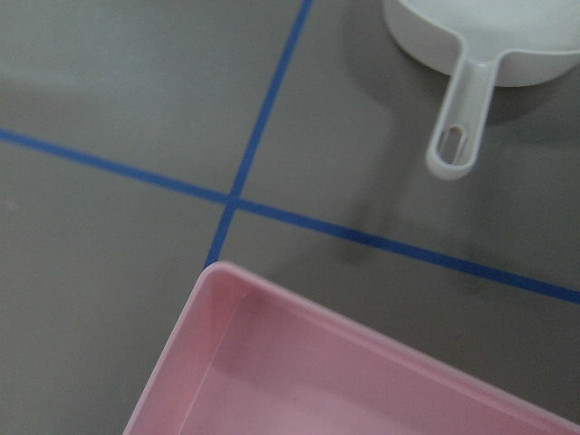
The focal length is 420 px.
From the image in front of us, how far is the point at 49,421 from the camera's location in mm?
345

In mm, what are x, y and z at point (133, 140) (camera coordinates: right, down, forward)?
(-149, -76, 401)

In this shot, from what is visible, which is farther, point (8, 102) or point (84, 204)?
point (8, 102)

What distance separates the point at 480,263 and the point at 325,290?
0.131 m

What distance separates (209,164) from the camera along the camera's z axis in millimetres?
391

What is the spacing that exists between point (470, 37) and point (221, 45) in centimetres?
24.2

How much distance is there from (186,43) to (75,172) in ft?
0.547

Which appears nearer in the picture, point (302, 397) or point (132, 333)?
point (302, 397)

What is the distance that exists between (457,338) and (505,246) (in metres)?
0.088

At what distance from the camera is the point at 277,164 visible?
1.267 ft

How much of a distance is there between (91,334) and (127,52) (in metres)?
0.276

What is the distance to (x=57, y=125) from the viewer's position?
41.0cm

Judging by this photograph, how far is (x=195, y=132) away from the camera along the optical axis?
1.310ft

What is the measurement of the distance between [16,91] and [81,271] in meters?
0.204

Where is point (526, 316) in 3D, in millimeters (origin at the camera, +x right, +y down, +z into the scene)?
(190, 78, 339)

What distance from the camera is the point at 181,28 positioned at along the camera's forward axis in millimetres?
428

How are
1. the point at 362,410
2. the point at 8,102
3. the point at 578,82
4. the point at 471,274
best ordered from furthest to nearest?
the point at 8,102, the point at 578,82, the point at 471,274, the point at 362,410

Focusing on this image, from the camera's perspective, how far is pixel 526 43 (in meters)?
0.397

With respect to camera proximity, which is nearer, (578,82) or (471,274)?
(471,274)

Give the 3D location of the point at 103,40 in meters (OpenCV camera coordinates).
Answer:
(-0.191, -0.184, 0.431)

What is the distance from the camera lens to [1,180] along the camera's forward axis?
398 millimetres

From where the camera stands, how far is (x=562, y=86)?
1.264 ft

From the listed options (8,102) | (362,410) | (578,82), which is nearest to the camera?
(362,410)
